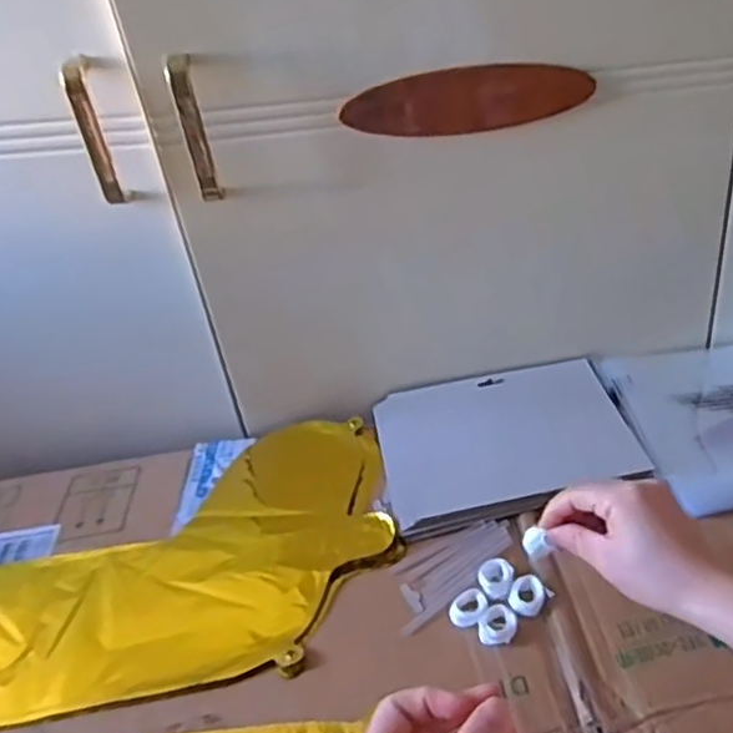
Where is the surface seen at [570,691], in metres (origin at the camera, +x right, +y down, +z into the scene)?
(0.128, 0.202, 0.459)

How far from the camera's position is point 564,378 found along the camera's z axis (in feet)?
2.278

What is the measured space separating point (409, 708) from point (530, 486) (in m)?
0.261

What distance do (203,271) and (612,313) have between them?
373 millimetres

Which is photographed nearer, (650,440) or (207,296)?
(650,440)

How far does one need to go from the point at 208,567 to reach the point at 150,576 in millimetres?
41

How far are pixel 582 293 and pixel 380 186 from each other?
213mm

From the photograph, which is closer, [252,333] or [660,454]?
[660,454]

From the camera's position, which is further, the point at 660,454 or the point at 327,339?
the point at 327,339

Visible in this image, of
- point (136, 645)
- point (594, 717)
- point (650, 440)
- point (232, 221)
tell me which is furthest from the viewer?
point (232, 221)

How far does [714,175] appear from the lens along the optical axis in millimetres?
617

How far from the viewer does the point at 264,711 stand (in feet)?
1.582

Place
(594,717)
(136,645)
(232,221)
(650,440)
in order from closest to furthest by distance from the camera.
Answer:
(594,717) < (136,645) < (650,440) < (232,221)

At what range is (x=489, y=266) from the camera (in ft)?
2.307

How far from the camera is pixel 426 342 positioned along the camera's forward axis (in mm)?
726

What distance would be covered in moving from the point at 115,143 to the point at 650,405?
0.473 m

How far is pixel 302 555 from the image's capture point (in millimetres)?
572

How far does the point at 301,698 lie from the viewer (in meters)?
0.486

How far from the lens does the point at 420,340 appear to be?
726 mm

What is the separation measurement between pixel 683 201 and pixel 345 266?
1.026ft

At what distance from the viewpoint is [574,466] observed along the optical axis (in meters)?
0.597

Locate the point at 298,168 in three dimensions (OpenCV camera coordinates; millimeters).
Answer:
(-55, -172, 676)

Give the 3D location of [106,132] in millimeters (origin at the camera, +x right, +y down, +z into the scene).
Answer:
(-176, -164, 569)
